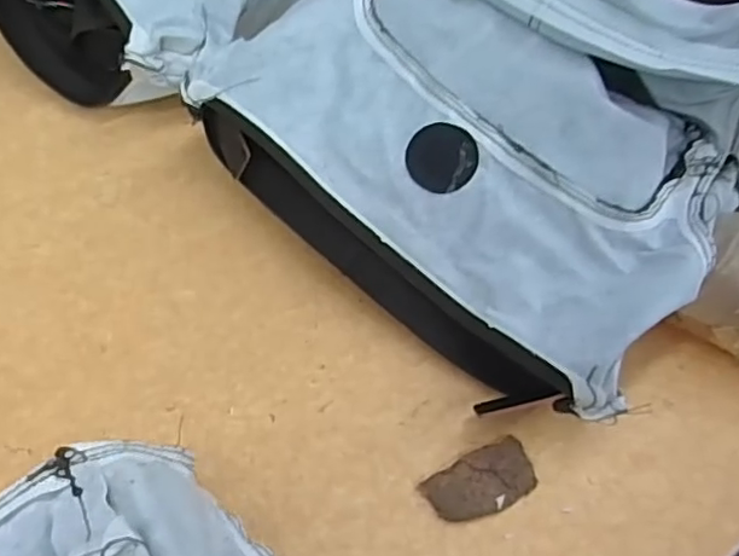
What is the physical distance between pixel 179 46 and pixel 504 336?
272 mm

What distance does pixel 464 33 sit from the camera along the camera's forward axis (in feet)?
1.345

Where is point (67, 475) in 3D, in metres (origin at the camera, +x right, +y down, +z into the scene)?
(-0.087, 0.057, 0.196)

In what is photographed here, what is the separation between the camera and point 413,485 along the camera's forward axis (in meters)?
0.343

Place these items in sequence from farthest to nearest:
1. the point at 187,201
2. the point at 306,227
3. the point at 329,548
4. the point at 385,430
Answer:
the point at 187,201, the point at 306,227, the point at 385,430, the point at 329,548

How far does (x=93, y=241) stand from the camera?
1.354 feet

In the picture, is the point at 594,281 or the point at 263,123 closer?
the point at 594,281

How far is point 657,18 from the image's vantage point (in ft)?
1.242

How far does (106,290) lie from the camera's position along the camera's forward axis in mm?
393

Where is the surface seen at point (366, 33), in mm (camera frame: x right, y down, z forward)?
(-2, -140, 399)

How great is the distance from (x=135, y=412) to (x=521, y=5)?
1.029ft

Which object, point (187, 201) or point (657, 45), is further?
point (187, 201)

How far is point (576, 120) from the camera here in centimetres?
38.3

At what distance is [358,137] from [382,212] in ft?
0.147

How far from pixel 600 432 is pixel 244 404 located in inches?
7.35

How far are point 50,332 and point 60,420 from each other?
53 mm

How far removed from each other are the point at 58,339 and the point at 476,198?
0.240 meters

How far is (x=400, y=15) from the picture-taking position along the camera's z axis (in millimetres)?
408

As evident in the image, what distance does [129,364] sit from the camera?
0.370 metres

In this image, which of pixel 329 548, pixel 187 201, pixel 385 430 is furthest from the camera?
pixel 187 201

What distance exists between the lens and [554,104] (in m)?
0.388

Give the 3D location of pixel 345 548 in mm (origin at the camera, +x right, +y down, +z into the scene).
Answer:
(-11, 127, 325)

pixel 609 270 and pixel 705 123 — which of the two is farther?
pixel 705 123
